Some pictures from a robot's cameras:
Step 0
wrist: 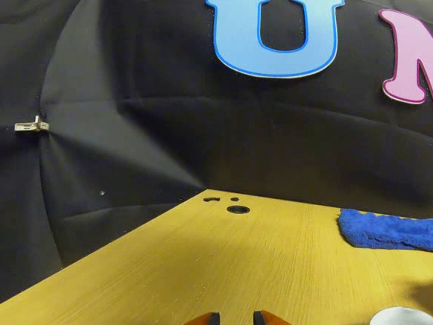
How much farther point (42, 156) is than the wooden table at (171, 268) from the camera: 25.2 cm.
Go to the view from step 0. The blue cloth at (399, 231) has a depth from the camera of 38.9 cm.
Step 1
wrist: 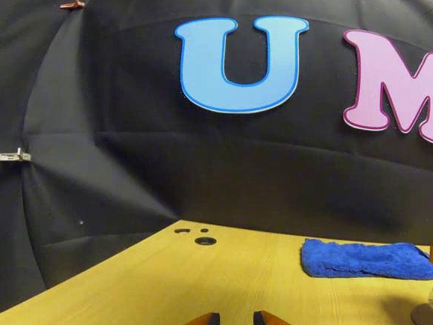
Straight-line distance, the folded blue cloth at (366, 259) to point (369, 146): 30.9 cm.
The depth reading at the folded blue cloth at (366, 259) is 41.4 cm.
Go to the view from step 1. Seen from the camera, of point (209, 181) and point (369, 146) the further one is point (209, 181).
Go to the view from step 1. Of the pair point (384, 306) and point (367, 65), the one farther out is point (367, 65).
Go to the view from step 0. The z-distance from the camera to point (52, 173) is 58.6 cm.
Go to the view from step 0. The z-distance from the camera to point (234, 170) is 68.1 cm.
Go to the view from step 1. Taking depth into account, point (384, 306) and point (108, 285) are 47.8 cm apart.
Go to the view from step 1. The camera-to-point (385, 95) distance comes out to 45.9 cm.
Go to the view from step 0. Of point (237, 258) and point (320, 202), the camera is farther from point (320, 202).
